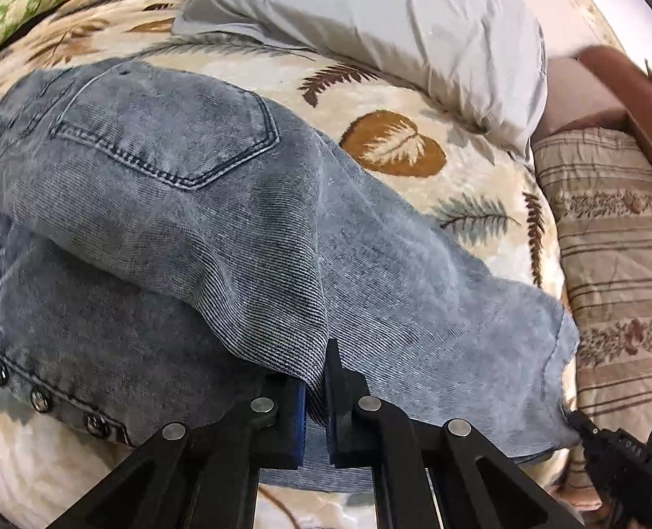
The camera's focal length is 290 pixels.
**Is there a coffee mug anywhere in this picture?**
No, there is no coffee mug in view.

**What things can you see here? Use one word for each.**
Garment, bedsheet, pillow, cushion, gripper

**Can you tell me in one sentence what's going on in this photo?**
A black two-jawed gripper is at a grey-blue denim garment lying on a leaf-patterned sheet, with a grey pillow and a striped floral cushion nearby.

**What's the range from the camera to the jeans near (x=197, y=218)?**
Approx. 0.103 m

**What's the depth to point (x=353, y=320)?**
Approx. 0.127 m

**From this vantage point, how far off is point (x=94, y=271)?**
Approx. 0.096 m

